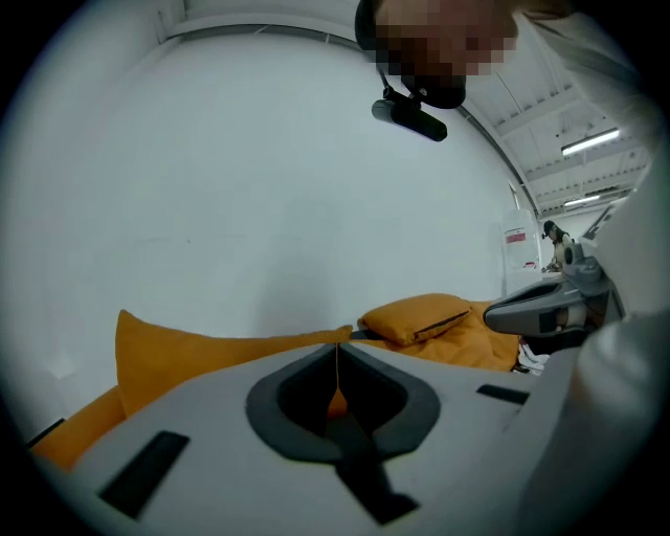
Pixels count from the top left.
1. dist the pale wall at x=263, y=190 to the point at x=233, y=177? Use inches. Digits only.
3.9
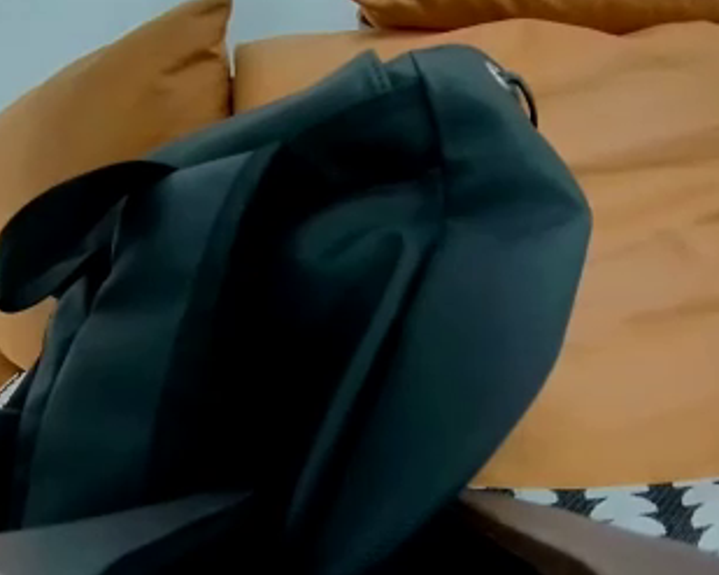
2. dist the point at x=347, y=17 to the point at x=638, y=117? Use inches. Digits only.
12.8
